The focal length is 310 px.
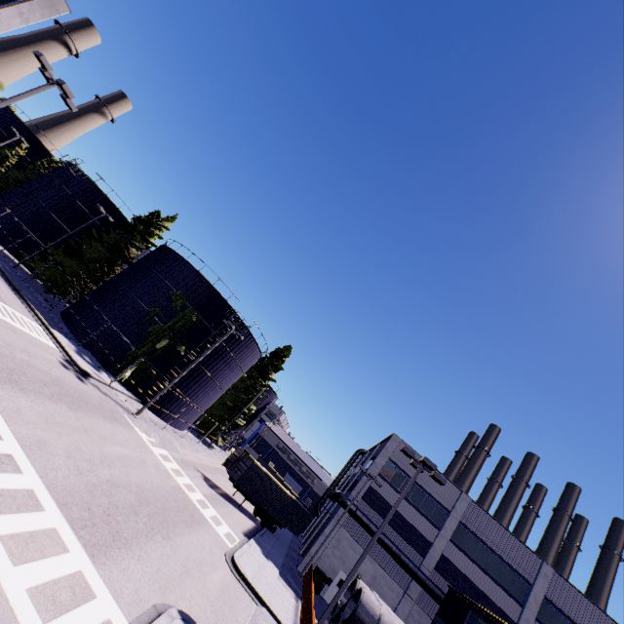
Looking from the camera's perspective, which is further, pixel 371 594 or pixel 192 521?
pixel 371 594

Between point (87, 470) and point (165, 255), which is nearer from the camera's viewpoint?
point (87, 470)

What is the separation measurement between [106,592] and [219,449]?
4329 centimetres

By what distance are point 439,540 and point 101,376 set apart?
1276 inches

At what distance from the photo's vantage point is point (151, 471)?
1803 cm

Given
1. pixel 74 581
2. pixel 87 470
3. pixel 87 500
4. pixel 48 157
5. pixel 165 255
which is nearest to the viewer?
pixel 74 581

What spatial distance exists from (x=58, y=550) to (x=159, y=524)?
642 centimetres

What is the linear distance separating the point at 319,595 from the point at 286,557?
12.7ft

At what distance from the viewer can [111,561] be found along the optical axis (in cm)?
946

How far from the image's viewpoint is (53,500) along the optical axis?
947cm

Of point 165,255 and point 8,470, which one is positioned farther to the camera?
point 165,255

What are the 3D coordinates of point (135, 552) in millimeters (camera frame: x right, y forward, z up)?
(-6097, 10750, -8281)

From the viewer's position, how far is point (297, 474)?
7469 centimetres

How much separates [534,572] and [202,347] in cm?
3657

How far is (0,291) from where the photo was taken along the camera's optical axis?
71.2 feet

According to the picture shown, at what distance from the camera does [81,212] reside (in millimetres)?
38312

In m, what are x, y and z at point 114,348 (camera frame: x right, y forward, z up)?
(-17.96, 28.38, -3.33)

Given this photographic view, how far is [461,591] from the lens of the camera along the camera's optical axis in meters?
26.8

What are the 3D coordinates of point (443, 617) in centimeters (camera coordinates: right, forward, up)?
(967, 2302, -2255)

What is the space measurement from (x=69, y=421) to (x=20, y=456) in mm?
5175

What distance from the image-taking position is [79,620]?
23.2ft

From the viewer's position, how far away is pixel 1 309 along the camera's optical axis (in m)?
18.9

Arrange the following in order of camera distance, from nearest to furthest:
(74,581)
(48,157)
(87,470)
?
(74,581)
(87,470)
(48,157)
